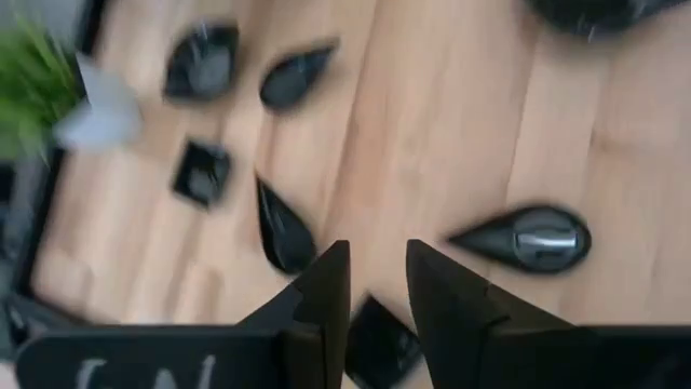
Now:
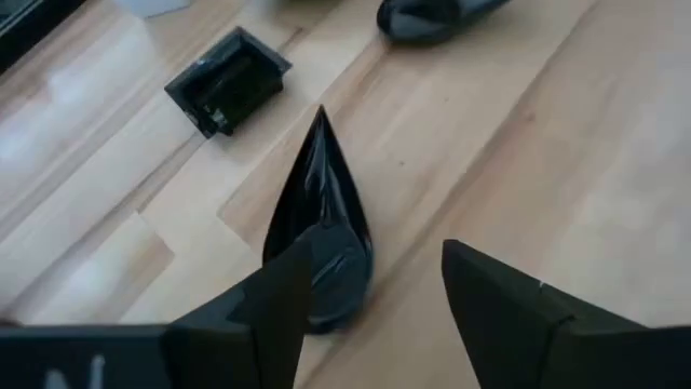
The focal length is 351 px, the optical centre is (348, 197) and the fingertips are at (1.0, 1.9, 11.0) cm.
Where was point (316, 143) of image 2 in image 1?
[262, 193]
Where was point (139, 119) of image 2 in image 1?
[160, 210]
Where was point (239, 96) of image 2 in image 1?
[209, 176]
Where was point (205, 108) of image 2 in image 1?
[194, 189]
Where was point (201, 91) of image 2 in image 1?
[187, 180]
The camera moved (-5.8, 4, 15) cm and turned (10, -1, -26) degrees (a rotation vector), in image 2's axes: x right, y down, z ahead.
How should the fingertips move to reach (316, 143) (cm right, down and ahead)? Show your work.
In image 1: (262, 193)
Lens distortion: small
Without the rotation = (262, 193) rotated by (-10, 1, 26) degrees = (265, 216)
Shift in y = 216 − 143 = 73 px
Pixels from centre = 216 − 197 = 19 px
Depth = (focal length × move down − pixels from centre × move ahead) / shift = (351 × 4 − 19 × 15) / 73 = (1404 − 285) / 73 = 1119 / 73 = 15.3 cm
Right of the camera = (x − centre x) × depth / focal length = (316 − 348) × 15.3 / 351 = -1.4 cm
Down from the camera = (y − centre y) × depth / focal length = (143 − 197) × 15.3 / 351 = -2.4 cm
Offset = (right, down, depth) − fingertips = (-1.4, -2.4, 15.3) − (1.0, 1.9, 11.0) = (-2.4, -4.3, 4.3) cm
Would the fingertips close on that exact spot? no
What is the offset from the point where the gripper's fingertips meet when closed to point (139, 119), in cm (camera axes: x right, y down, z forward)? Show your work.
In image 1: (160, 210)
Lens distortion: small
Without the rotation = (160, 210) rotated by (-10, 1, 26) degrees = (167, 187)
Shift in y = 187 − 119 = 68 px
Pixels from centre = 187 − 197 = -10 px
Depth = (focal length × move down − pixels from centre × move ahead) / shift = (351 × 4 − (-10) × 15) / 68 = (1404 − (-150)) / 68 = 1554 / 68 = 22.9 cm
Right of the camera = (x − centre x) × depth / focal length = (139 − 348) × 22.9 / 351 = -13.6 cm
Down from the camera = (y − centre y) × depth / focal length = (119 − 197) × 22.9 / 351 = -5.1 cm
Offset = (right, down, depth) − fingertips = (-13.6, -5.1, 22.9) − (1.0, 1.9, 11.0) = (-14.6, -7.0, 11.9) cm
Would the fingertips close on that exact spot? no
